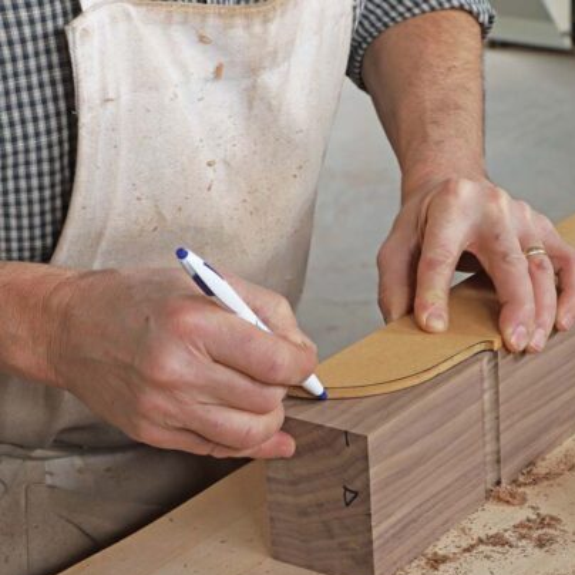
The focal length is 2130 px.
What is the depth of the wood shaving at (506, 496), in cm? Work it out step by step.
Opposite edges: (491, 491), (527, 500)
Actual size ~ 2.3 cm
Size in the image = sqrt((527 - 491)**2 + (500 - 491)**2) = 37 px
Distance = focal length * actual size / size in the image = 2130 * 2.3 / 37 = 132.4 cm
